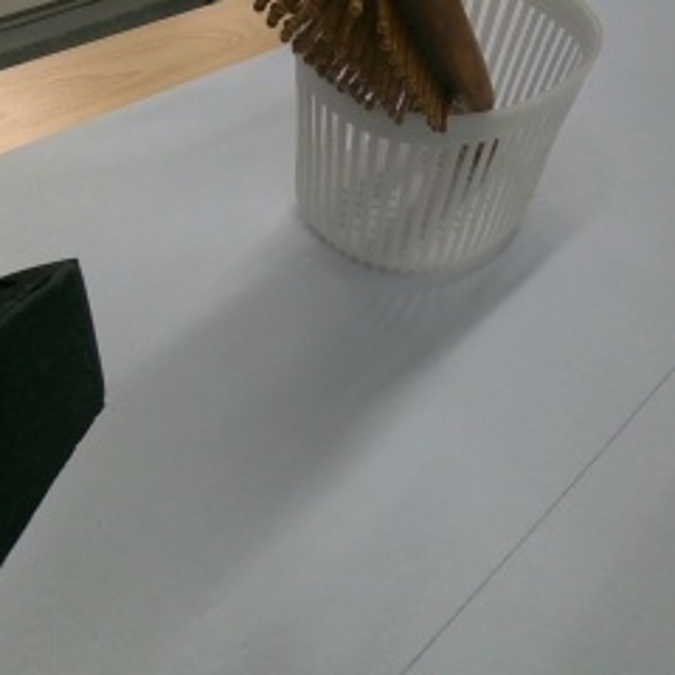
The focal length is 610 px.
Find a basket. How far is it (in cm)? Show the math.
Position in the image: (414, 195)
Edges: (299, 136), (555, 136)
Size in the image = 555 - 299 = 256 px
True size: about 10.7 cm
Distance from the camera = focal length * true size / size in the image = 610 * 10.7 / 256 = 25.5 cm
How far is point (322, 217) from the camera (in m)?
0.281
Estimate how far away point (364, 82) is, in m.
0.177
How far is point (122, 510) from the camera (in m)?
0.212
